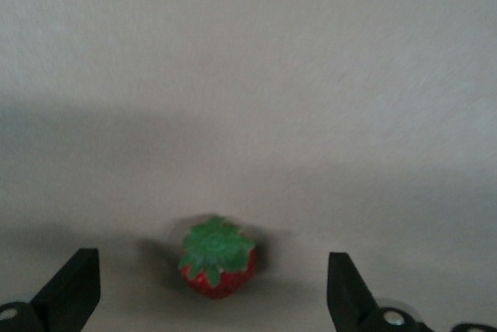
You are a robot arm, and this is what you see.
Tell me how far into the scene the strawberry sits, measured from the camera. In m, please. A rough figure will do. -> 0.16 m
